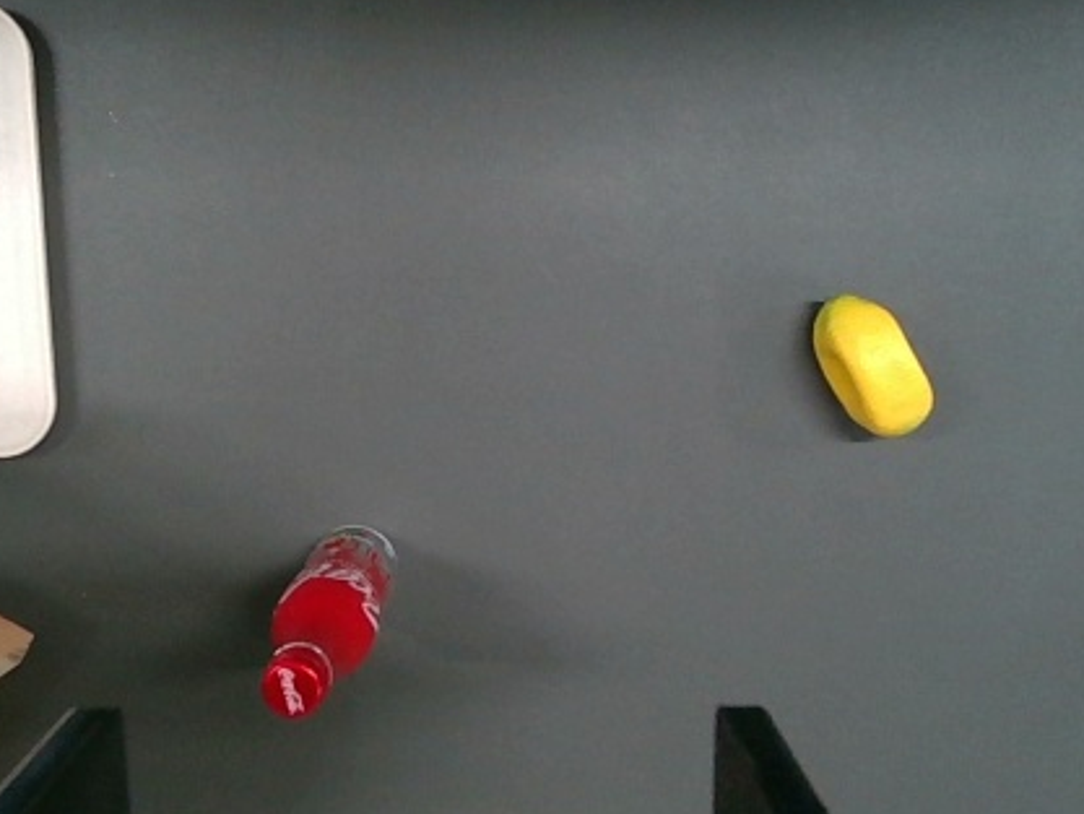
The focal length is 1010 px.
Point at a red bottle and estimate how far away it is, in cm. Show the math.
Location: (323, 628)
Endpoints: (282, 601), (371, 645)
Size in pixels = sqrt((371 - 282)**2 + (645 - 601)**2) = 99 px
True size ~ 4.9 cm
Distance = focal length * true size / size in pixels = 1010 * 4.9 / 99 = 50.0 cm
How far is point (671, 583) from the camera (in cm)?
61.6
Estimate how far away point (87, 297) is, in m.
0.603
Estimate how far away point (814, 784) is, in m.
0.628
